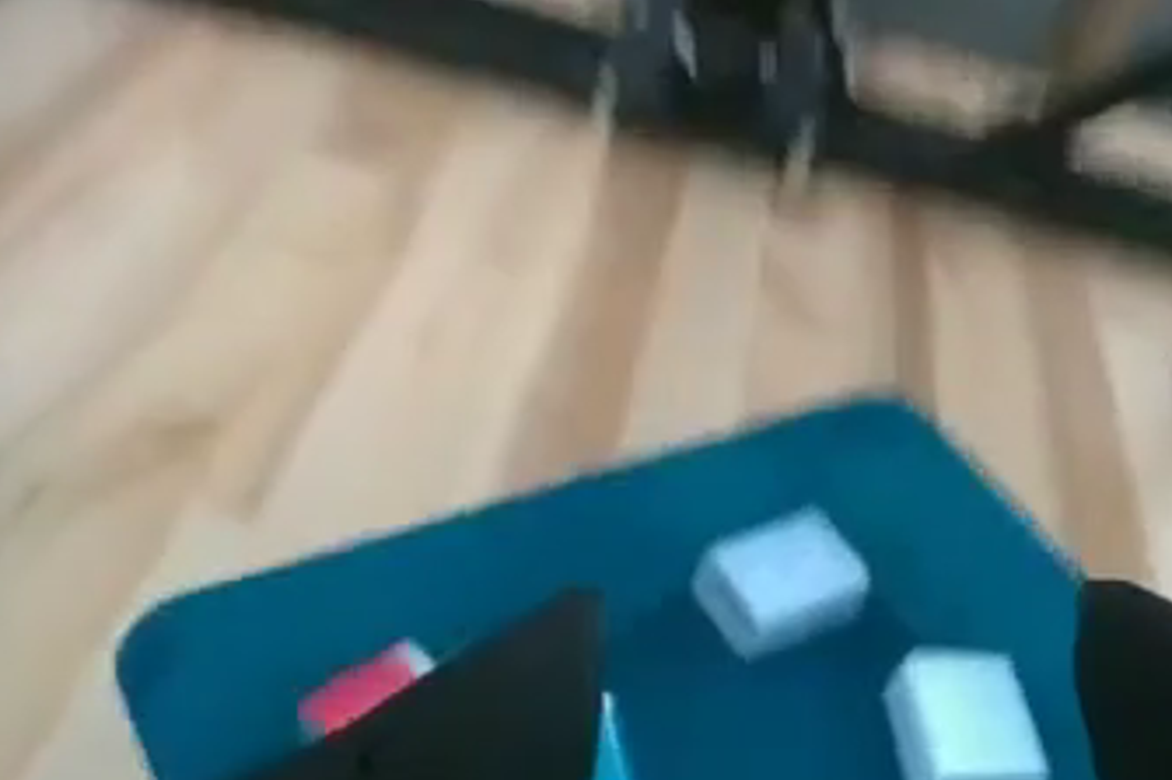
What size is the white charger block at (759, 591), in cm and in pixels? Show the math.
Actual size: about 5.3 cm
Opposite edges: (709, 613), (851, 553)
Size in the image = sqrt((851 - 709)^2 + (613 - 553)^2) = 154 px
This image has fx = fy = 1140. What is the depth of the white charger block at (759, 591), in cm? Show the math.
Distance from the camera = focal length * actual size / size in the image = 1140 * 5.3 / 154 = 39.2 cm
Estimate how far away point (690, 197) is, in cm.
59.0
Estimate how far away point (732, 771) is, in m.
0.350
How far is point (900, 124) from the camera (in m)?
0.666
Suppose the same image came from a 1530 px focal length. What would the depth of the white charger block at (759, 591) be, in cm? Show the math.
Distance from the camera = focal length * actual size / size in the image = 1530 * 5.3 / 154 = 52.7 cm
